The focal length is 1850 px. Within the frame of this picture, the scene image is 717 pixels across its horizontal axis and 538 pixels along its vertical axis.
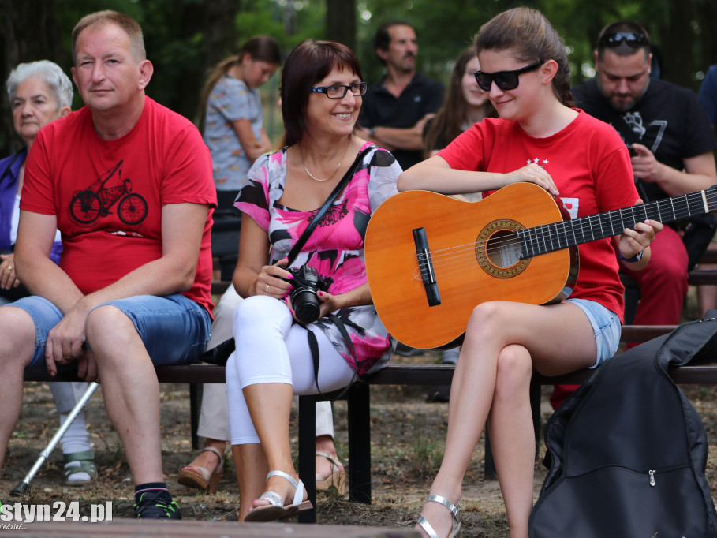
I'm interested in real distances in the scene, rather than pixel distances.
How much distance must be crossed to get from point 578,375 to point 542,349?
15.7 inches

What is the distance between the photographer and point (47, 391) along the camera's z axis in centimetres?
1198

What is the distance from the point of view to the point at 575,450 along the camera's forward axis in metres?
5.69

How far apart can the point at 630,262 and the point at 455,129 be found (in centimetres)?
489

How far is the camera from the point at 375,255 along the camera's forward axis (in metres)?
6.42

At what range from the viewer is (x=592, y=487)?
217 inches

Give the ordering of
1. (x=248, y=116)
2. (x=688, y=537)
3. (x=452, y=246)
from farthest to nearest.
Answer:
(x=248, y=116)
(x=452, y=246)
(x=688, y=537)

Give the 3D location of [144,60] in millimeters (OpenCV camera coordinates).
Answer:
(-829, -809, 7183)

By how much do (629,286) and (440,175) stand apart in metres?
3.17

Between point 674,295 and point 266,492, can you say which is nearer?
point 266,492

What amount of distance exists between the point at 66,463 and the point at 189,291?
64.2 inches

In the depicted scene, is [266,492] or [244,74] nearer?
[266,492]

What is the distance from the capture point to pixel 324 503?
697cm

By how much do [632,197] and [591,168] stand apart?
0.21m

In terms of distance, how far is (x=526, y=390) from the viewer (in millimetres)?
5588

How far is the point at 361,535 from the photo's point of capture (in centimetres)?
300

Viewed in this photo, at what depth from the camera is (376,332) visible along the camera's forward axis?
6.36 metres

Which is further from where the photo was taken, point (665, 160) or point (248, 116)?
point (248, 116)

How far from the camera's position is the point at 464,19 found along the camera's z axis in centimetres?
3071

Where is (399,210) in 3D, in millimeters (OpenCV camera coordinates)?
(143, -204, 6437)

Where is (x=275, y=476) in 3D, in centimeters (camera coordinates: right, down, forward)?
(-24, 61, 544)

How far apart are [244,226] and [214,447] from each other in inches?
51.8

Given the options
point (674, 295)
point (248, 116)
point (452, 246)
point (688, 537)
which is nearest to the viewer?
point (688, 537)
